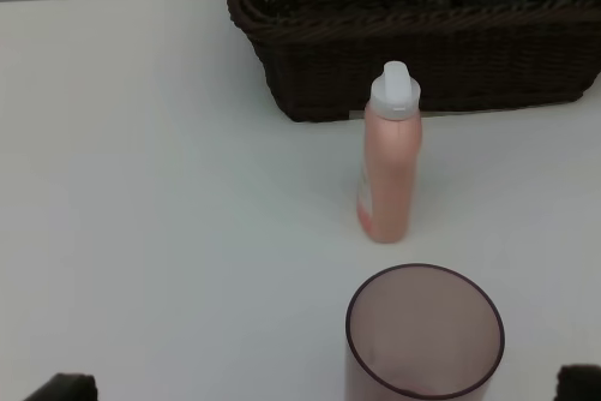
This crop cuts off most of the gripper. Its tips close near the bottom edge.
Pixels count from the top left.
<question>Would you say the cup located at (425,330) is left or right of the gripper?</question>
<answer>With the gripper as reference, the cup located at (425,330) sits to the right.</answer>
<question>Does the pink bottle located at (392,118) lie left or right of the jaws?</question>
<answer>To line up with the pink bottle located at (392,118), the gripper must shift right.</answer>
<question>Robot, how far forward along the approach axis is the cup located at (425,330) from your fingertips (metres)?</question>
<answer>Depth-wise, along the approach, the cup located at (425,330) lies in front of the fingers by 0.215 metres.</answer>
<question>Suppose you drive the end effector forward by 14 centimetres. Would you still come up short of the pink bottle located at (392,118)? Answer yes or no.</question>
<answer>yes</answer>
